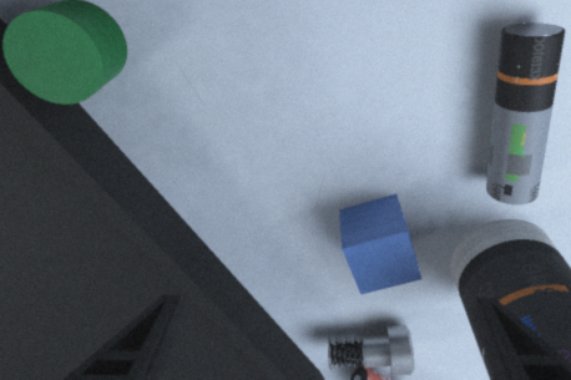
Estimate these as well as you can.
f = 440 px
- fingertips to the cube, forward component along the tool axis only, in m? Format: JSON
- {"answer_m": 0.068}
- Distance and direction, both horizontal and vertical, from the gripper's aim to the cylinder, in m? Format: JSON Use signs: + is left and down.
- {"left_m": 0.089, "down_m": -0.045}
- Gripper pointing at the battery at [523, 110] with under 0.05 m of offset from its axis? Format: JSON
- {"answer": false}
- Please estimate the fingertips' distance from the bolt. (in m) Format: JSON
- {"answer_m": 0.144}
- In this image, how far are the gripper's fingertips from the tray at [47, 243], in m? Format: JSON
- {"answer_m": 0.172}
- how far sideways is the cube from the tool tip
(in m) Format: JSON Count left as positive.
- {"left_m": -0.021}
